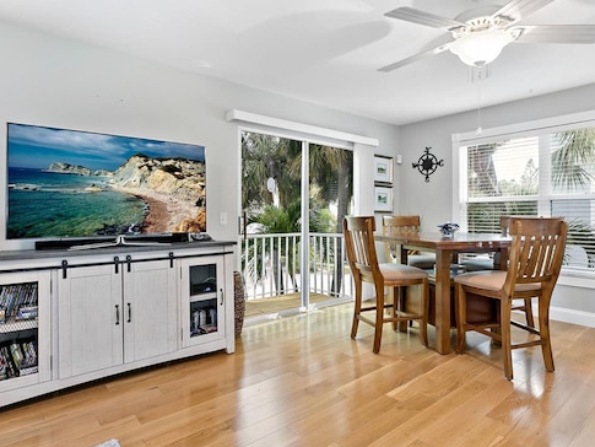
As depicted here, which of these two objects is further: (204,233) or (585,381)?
(204,233)

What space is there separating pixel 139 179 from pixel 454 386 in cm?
276

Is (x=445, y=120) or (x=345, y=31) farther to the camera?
(x=445, y=120)

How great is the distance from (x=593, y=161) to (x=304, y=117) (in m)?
3.09

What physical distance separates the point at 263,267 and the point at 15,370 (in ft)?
8.30

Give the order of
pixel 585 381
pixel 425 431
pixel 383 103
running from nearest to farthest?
1. pixel 425 431
2. pixel 585 381
3. pixel 383 103

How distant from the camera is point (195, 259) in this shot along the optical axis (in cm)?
291

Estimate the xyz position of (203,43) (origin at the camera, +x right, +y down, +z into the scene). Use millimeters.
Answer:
(-726, -1396, 2821)

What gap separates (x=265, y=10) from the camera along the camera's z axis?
2.32 meters

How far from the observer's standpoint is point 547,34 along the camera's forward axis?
1915 mm

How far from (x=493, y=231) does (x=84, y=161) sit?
172 inches

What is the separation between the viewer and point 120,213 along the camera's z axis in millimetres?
2916

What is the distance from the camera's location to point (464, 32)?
194 centimetres

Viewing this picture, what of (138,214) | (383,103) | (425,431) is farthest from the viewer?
(383,103)

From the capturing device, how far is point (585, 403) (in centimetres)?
207

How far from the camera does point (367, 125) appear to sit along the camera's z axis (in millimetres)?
4939

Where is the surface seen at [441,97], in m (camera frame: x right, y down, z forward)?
(1.63, -1.43, 4.00)

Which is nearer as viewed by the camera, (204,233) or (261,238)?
(204,233)

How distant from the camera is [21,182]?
2551 mm

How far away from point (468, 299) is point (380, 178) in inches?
101

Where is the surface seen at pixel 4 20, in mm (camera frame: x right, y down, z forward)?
(-1989, -1388, 2553)

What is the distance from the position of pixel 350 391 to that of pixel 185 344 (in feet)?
4.25

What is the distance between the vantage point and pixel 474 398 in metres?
2.17
